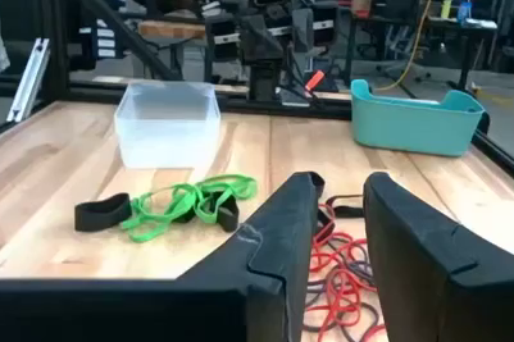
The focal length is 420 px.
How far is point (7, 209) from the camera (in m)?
0.404
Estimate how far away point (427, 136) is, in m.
0.630
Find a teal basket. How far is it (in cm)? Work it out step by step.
Position in the image: (417, 126)
Endpoints: (353, 111), (477, 126)
Apparent size = sqrt((477 - 353)**2 + (126 - 111)**2) = 125 px
Actual size ~ 18.4 cm
Distance = focal length * actual size / apparent size = 420 * 18.4 / 125 = 61.8 cm
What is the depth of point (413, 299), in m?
0.073
